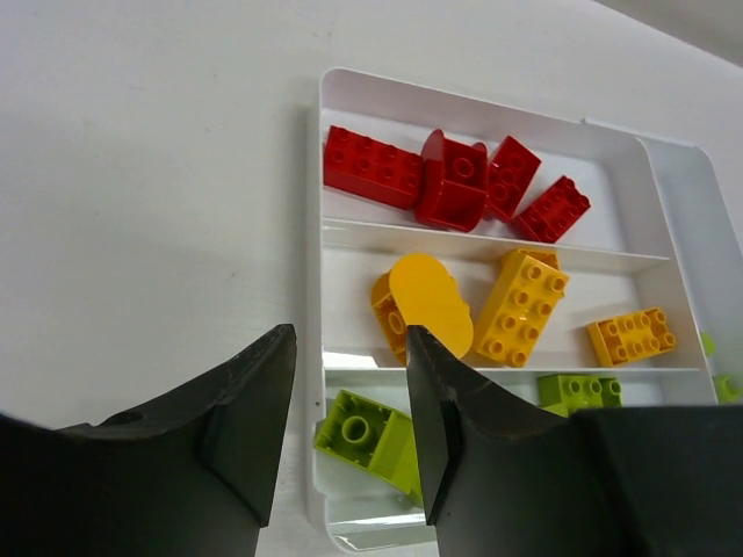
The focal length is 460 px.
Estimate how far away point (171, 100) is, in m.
0.269
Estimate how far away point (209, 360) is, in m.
0.230
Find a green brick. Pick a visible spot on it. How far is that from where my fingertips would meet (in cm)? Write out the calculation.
Where the fingertips would meet: at (356, 334), depth ≈ 14.9 cm
Green brick: at (367, 434), depth ≈ 21.4 cm
Ahead = object depth - fingertip depth = 21.4 - 14.9 = 6.5 cm
Right of the fingertips ≈ 0.3 cm
Down from the fingertips ≈ 5.4 cm
Total distance = √(ahead² + right² + down²) = √(6.5² + 0.3² + 5.4²) = 8.5 cm
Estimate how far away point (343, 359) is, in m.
0.255
